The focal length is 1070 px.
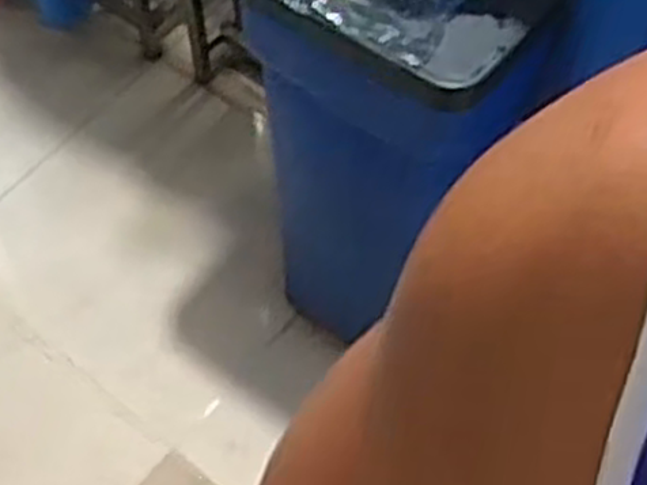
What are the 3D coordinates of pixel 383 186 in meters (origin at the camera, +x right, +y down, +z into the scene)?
(0.075, -0.071, 1.360)

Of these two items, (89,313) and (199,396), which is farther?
(89,313)

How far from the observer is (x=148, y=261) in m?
1.878

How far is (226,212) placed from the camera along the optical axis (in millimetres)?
1862

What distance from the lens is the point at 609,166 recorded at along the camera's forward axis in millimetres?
267

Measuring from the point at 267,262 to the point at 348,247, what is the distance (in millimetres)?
296

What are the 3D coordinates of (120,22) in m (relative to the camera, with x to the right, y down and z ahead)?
(-0.411, -0.445, 2.119)

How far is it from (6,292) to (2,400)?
196 millimetres

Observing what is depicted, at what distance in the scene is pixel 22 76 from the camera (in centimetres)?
218.1

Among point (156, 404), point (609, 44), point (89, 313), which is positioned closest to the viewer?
point (609, 44)

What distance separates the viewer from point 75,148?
1966mm

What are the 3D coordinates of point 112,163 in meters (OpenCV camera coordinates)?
(-0.390, -0.145, 1.936)

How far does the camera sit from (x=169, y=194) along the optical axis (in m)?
1.906

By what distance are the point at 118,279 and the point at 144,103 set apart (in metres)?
0.497

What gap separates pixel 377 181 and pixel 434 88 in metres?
0.243

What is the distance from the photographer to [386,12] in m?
1.147

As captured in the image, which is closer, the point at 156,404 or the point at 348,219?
the point at 348,219

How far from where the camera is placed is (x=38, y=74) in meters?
2.185

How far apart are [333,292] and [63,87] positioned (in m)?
0.846

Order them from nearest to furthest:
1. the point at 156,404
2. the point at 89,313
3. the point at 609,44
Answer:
1. the point at 609,44
2. the point at 156,404
3. the point at 89,313

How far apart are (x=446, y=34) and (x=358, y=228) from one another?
0.426 m

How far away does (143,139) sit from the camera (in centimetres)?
195.4

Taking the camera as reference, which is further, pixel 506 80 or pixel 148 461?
pixel 148 461
